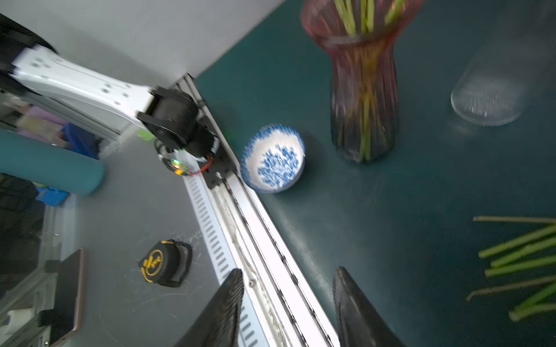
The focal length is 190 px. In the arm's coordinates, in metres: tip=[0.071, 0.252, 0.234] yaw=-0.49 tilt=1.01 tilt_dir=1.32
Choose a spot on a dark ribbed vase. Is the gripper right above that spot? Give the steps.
Dark ribbed vase: pixel (364, 89)
Spot straight below the gripper: (335, 284)
Offset right in the picture ≈ 0.074 m
Offset up in the picture ≈ 0.199 m
Picture right, in the arm's axes = (cos(yaw), sin(yaw)) = (cos(-0.49), sin(-0.49)) = (0.882, -0.471)
Picture up, in the arm's axes = (-sin(yaw), cos(yaw)) = (0.471, 0.882)
Move = offset right × picture right + offset up × picture up = 0.074 × (0.882, -0.471) + 0.199 × (0.471, 0.882) = (0.159, 0.141) m
New position = tip + move = (0.071, 0.252) + (0.159, 0.141) = (0.230, 0.393) m
Distance to move = √(0.159² + 0.141²) = 0.213 m
Lined up (within 0.02 m)? 0.213 ≥ 0.02, so no
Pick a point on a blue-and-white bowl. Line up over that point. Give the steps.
Blue-and-white bowl: pixel (272, 158)
Spot straight below the gripper: (335, 284)
Offset right in the picture ≈ -0.091 m
Offset up in the picture ≈ 0.198 m
Picture right, in the arm's axes = (cos(yaw), sin(yaw)) = (cos(-0.49), sin(-0.49)) = (0.882, -0.471)
Picture up, in the arm's axes = (-sin(yaw), cos(yaw)) = (0.471, 0.882)
Move = offset right × picture right + offset up × picture up = -0.091 × (0.882, -0.471) + 0.198 × (0.471, 0.882) = (0.013, 0.217) m
New position = tip + move = (0.071, 0.252) + (0.013, 0.217) = (0.084, 0.469) m
Distance to move = √(0.013² + 0.217²) = 0.217 m
Lined up to begin with (within 0.02 m)? 0.217 ≥ 0.02, so no
